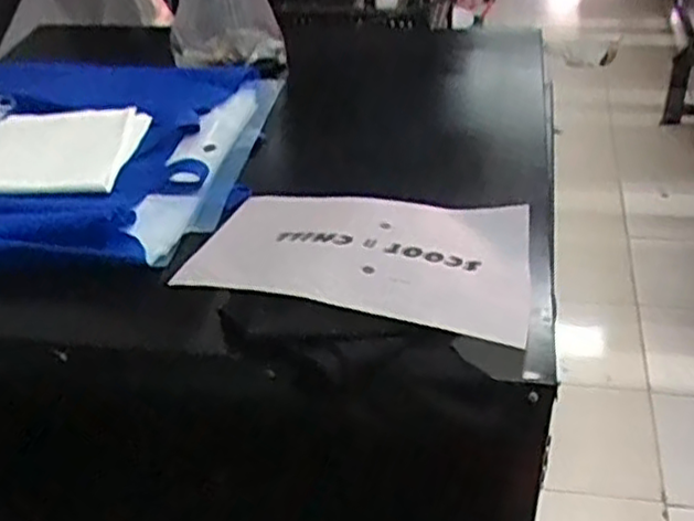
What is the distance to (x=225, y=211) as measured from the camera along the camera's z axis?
833 mm

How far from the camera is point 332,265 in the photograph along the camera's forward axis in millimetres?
705

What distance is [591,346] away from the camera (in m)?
1.758

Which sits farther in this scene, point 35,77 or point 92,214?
point 35,77

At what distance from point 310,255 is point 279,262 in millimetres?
29

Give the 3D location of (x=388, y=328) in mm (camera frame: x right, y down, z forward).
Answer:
(34, 55, 641)

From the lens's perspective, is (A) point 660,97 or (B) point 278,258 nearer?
(B) point 278,258

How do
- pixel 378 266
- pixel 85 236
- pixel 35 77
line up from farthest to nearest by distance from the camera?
pixel 35 77 > pixel 85 236 > pixel 378 266

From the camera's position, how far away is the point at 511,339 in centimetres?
63.2

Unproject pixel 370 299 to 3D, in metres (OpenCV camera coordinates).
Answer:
(0.019, 0.033, 0.656)

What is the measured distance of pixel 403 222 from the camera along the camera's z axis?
768mm

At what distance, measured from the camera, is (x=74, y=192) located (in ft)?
2.715

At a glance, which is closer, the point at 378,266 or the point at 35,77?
the point at 378,266

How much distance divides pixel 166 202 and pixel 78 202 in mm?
89

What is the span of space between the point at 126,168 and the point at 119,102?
0.134 m

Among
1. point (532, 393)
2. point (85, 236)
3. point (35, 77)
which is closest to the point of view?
point (532, 393)

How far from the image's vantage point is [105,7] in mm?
1427

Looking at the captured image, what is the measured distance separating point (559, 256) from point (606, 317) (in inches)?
8.49

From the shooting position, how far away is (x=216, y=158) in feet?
2.902

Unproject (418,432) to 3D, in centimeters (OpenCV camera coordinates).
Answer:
(5.8, 13.9, 63.7)

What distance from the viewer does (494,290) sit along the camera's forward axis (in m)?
0.691

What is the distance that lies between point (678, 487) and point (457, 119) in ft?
2.656

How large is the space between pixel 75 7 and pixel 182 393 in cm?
101.2
